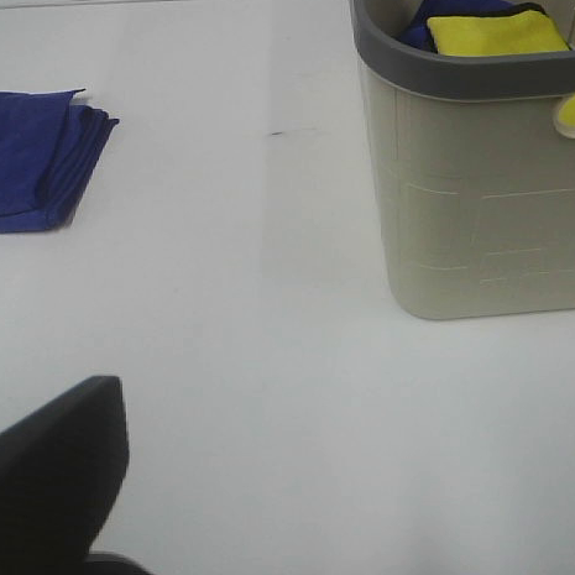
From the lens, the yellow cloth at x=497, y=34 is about 49 centimetres away.
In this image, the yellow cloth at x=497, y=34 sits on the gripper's right.
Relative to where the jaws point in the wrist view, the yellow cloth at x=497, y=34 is 6 centimetres up.
